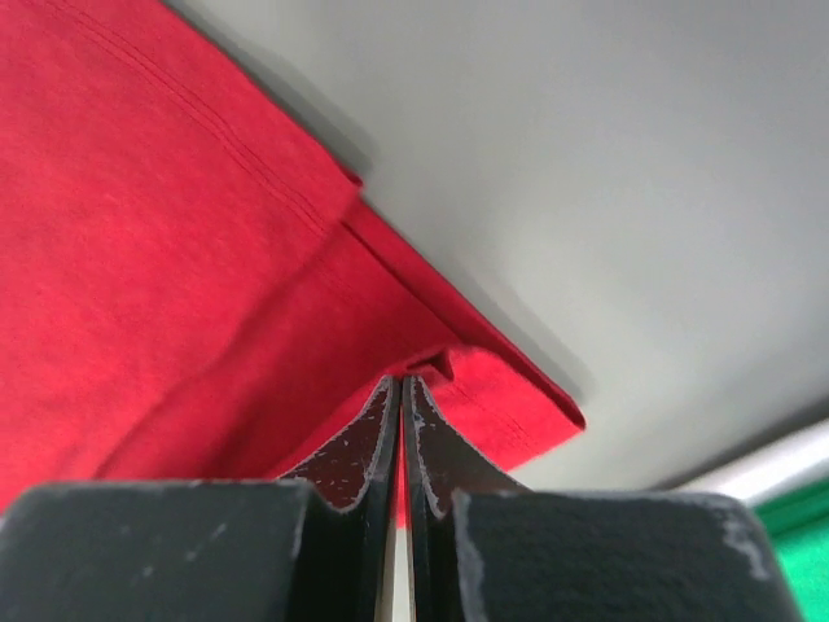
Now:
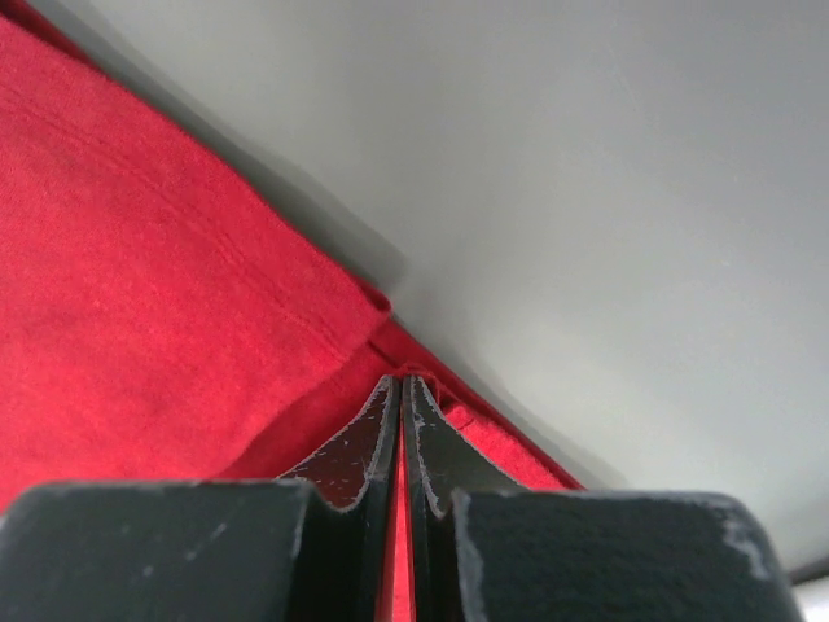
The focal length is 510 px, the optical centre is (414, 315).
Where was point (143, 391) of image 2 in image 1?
[145, 282]
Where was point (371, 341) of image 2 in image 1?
[348, 223]
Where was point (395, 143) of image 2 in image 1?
[366, 32]
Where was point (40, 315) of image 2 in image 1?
[56, 210]
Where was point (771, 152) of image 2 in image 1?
[677, 28]
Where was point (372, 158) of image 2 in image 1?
[347, 47]
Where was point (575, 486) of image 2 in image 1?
[533, 364]
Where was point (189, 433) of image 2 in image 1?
[186, 322]
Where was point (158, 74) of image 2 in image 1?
out of view
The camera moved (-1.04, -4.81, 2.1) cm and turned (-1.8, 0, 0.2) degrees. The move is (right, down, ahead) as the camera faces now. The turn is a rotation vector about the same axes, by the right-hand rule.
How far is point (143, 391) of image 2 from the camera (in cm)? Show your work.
Match in image 1: (145, 282)
Lens distortion: small
With the camera's turn undone = (145, 282) rotated by (1.8, 0, -0.2) degrees = (144, 267)
Parallax in y = 267 - 391 = -124 px
Pixels from centre = 267 - 315 = -48 px
Depth = (focal length · move down - pixels from centre · move ahead) / parallax = (510 · (-4.81) - (-48) · 2.1) / (-124) = (-2453.1 - (-100.8)) / (-124) = -2352.3 / (-124) = 19.0 cm
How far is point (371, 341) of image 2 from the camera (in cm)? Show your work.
Match in image 1: (348, 223)
Lens distortion: small
With the camera's turn undone = (348, 223) rotated by (1.8, 0, -0.2) degrees = (347, 207)
Parallax in y = 207 - 341 = -134 px
Pixels from centre = 207 - 315 = -108 px
Depth = (focal length · move down - pixels from centre · move ahead) / parallax = (510 · (-4.81) - (-108) · 2.1) / (-134) = (-2453.1 - (-226.8)) / (-134) = -2226.3 / (-134) = 16.6 cm
